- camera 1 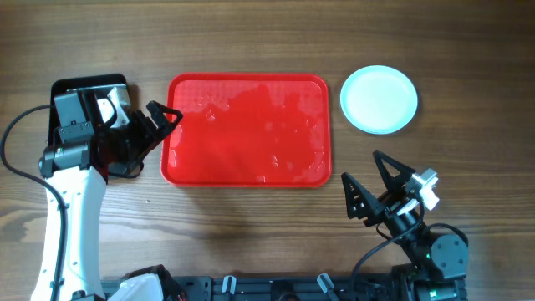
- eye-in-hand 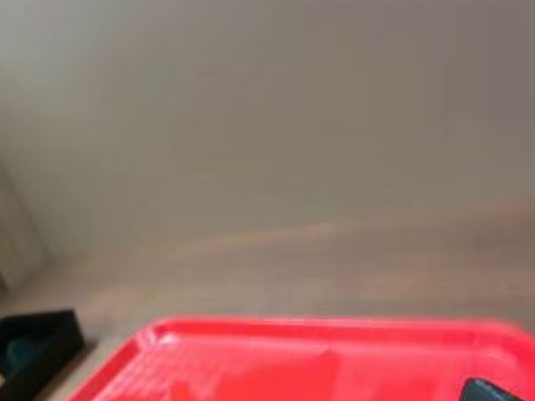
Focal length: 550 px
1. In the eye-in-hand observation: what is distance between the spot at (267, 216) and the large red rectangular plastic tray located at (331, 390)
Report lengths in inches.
14.4 inches.
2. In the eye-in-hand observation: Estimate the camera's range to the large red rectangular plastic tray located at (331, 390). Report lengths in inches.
17.1 inches.
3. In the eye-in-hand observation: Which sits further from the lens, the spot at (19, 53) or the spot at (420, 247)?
The spot at (19, 53).
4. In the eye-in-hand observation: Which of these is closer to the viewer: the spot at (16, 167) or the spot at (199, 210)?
The spot at (199, 210).
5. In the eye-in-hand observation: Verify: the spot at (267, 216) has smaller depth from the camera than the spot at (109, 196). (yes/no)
Yes.
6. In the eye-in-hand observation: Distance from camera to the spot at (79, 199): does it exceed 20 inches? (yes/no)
Yes.
